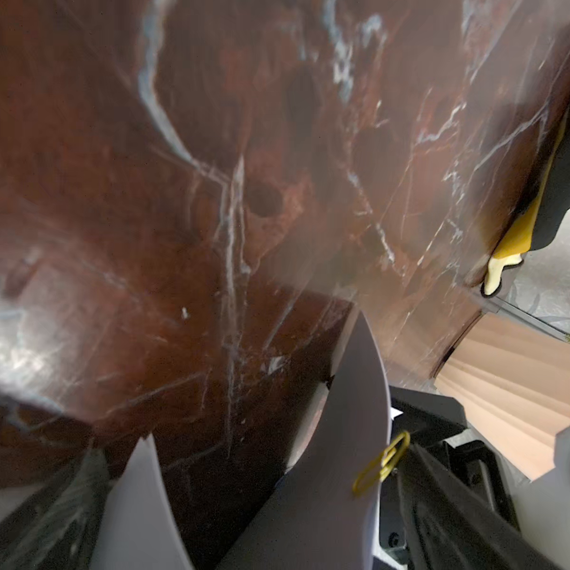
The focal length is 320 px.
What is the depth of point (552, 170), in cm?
23.5
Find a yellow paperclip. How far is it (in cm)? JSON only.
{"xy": [369, 481], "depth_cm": 10.4}
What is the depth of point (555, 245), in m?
0.521
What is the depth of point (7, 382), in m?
0.068
